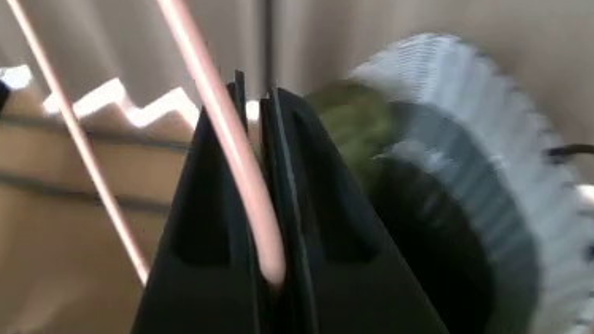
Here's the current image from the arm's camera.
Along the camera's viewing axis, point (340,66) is 101.2 cm out.
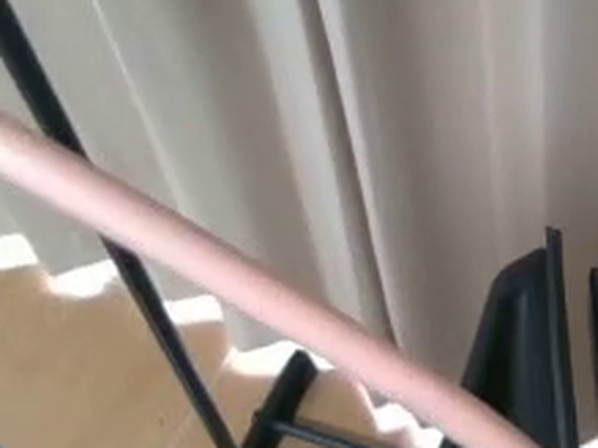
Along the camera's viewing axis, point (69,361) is 136.6 cm out.
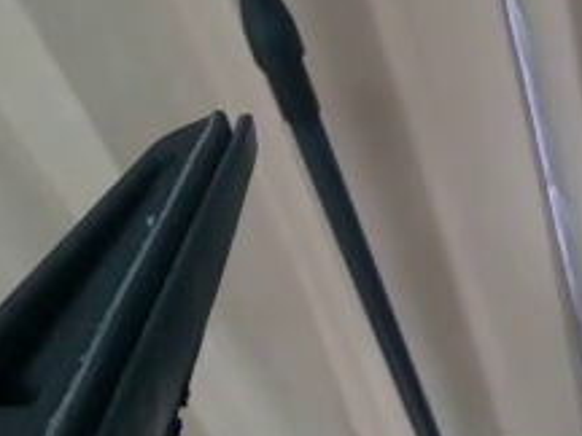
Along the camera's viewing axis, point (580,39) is 74.9 cm out.
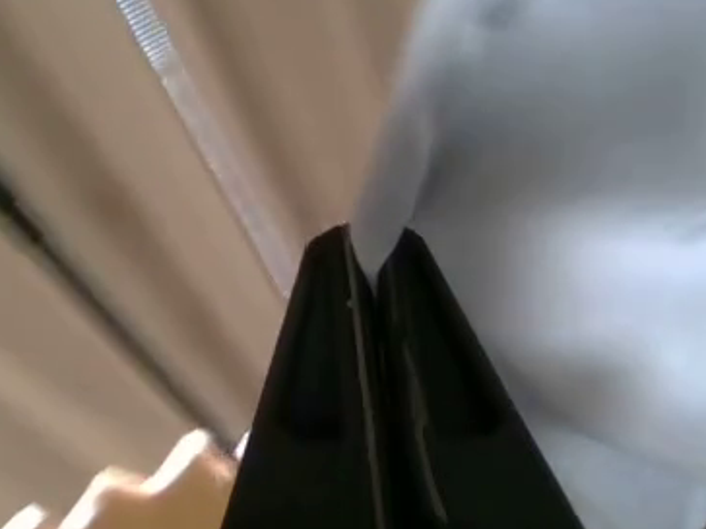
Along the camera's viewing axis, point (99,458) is 117.9 cm out.
